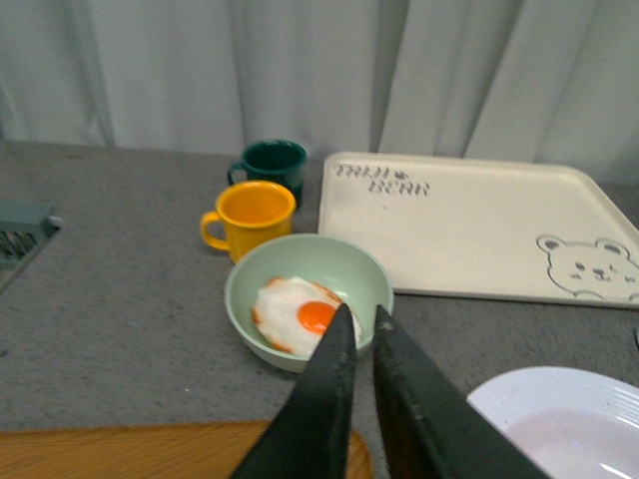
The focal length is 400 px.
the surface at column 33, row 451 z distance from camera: 10.4 inches
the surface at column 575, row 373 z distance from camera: 11.8 inches
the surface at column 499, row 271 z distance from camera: 17.0 inches
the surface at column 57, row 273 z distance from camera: 16.2 inches
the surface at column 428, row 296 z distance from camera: 15.9 inches
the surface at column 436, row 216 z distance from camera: 19.9 inches
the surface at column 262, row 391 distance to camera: 12.4 inches
